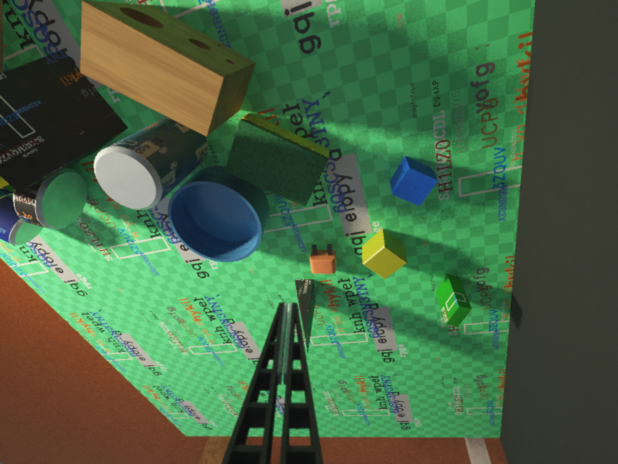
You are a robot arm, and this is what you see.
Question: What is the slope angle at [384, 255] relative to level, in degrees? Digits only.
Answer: 0

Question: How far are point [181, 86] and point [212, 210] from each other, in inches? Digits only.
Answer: 8.2

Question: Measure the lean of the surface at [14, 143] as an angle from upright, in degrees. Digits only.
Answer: 31

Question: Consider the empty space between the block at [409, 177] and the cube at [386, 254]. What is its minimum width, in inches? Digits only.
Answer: 2.6

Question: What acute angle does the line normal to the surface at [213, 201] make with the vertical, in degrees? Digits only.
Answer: 0

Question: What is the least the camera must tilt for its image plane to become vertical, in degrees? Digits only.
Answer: 55

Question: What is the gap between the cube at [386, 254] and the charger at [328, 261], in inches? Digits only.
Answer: 1.5

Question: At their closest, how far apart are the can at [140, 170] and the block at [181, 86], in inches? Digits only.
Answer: 1.4

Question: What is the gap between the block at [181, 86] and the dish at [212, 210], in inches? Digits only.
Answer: 2.9

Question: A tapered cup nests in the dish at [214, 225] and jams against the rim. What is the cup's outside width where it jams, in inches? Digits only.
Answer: 4.6

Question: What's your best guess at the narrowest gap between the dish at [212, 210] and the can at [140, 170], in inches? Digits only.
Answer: 0.3

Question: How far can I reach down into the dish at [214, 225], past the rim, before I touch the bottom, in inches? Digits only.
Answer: 1.7

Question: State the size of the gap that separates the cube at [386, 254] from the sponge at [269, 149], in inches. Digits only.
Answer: 4.3

